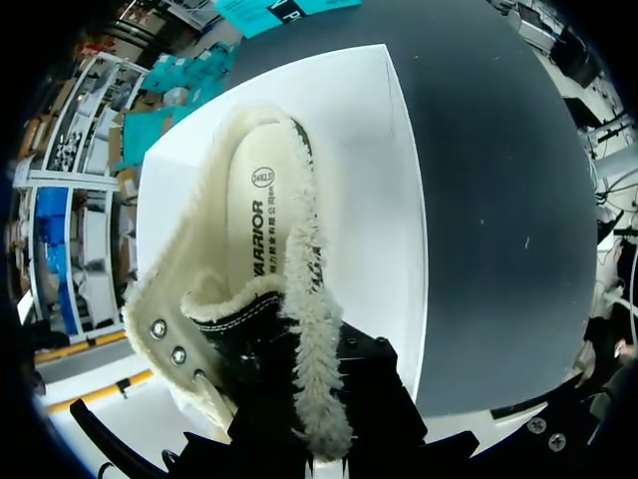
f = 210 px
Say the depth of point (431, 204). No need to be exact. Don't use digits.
Twenty-one centimetres.
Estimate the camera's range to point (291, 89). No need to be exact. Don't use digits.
Fourteen centimetres.
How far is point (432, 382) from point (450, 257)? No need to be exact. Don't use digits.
Seventeen centimetres.
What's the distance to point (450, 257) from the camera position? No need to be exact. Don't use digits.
Twenty-one centimetres.
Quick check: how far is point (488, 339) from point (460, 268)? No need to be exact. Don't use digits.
Eleven centimetres.
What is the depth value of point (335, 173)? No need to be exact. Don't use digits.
Twenty-four centimetres.
